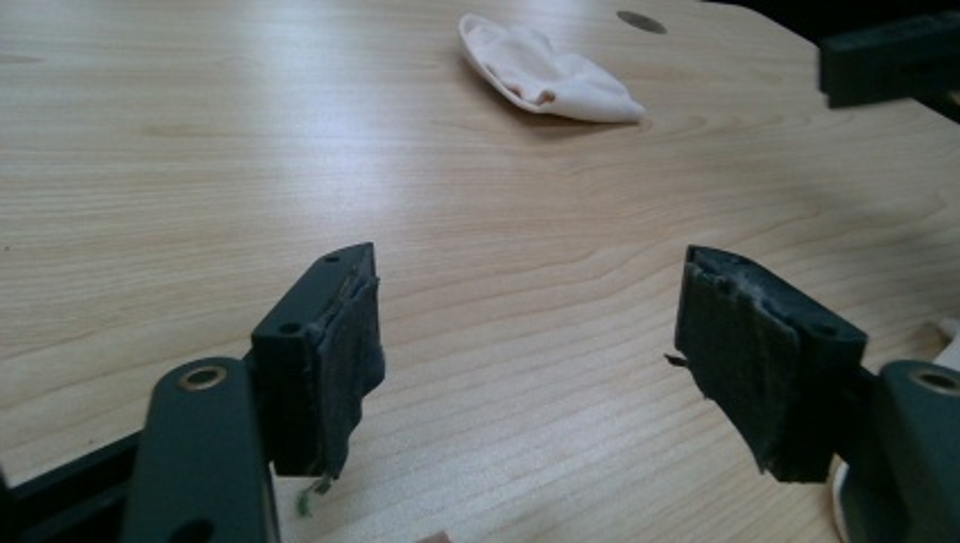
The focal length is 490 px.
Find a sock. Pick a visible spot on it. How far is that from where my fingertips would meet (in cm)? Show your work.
Where the fingertips would meet: at (524, 299), depth ≈ 11.2 cm
Sock: at (549, 69), depth ≈ 27.5 cm
Forward = object depth - fingertip depth = 27.5 - 11.2 = 16.3 cm
Right of the fingertips ≈ 2.9 cm
Down from the fingertips ≈ -12.0 cm
Total distance = sqrt(forward^2 + right^2 + down^2) = sqrt(16.3^2 + 2.9^2 + (-12.0)^2) = 20.4 cm
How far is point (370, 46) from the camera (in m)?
0.275
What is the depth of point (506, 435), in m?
0.127
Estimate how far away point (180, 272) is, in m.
0.139
